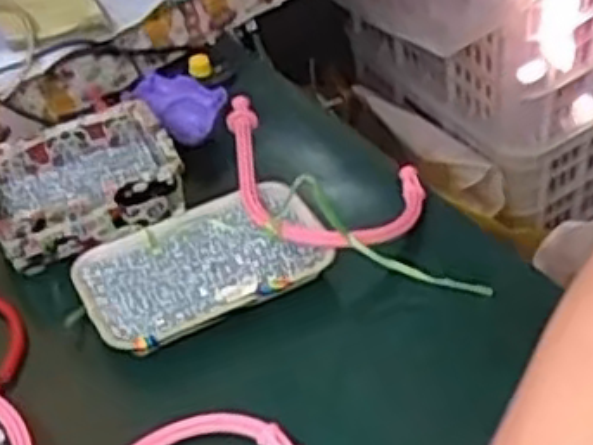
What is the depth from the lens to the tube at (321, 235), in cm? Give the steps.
Edge pixels: (226, 125), (424, 208)
Actual size parallel to the image plane ≈ 16.4 cm
Size in pixels = √((424 − 226)² + (208 − 125)²) = 215 px
Focal length ≈ 1050 px
Distance = focal length × actual size / size in pixels = 1050 × 16.4 / 215 = 80.1 cm
